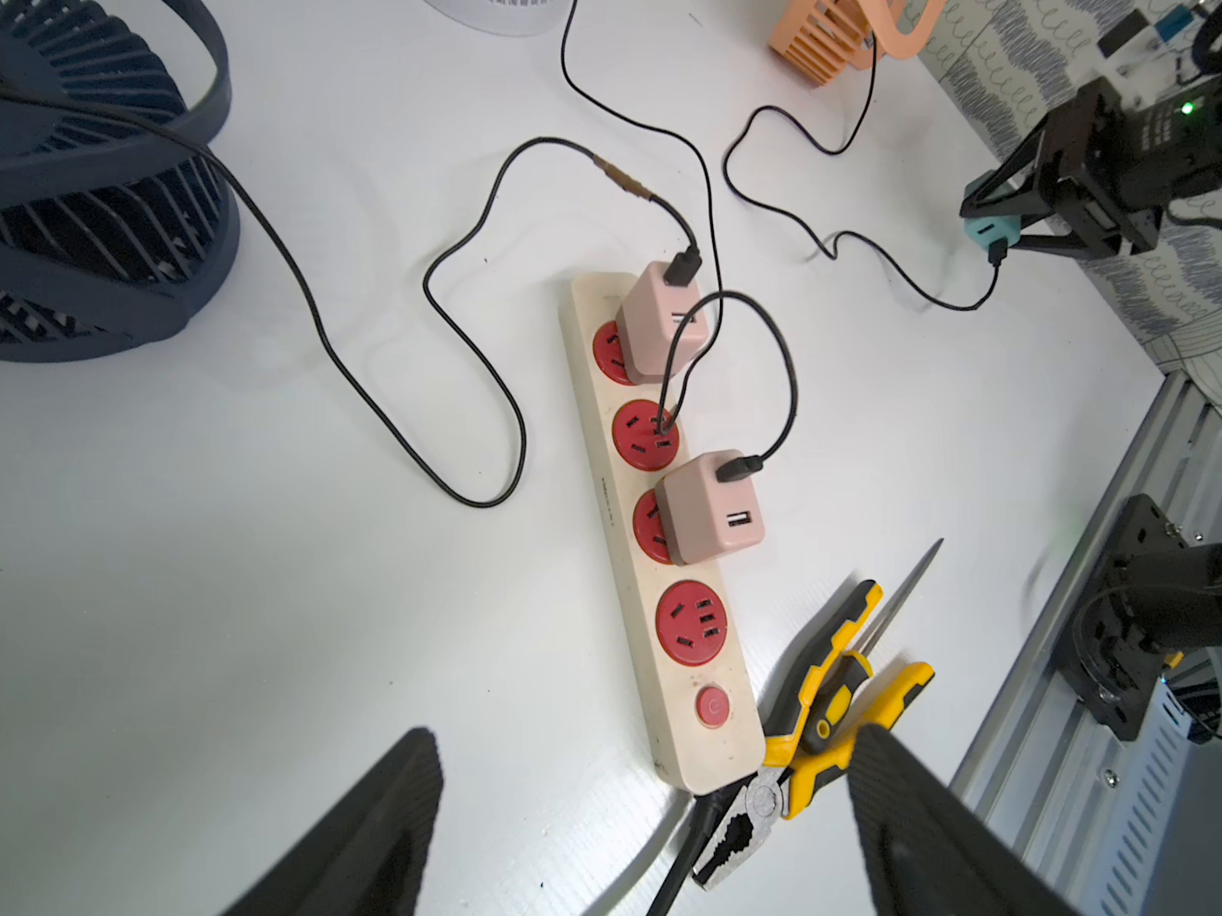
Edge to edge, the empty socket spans three centimetres.
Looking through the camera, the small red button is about twenty-three centimetres away.
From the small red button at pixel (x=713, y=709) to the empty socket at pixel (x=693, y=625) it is three centimetres.
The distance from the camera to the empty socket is twenty-four centimetres.
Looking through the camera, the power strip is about twenty-three centimetres away.
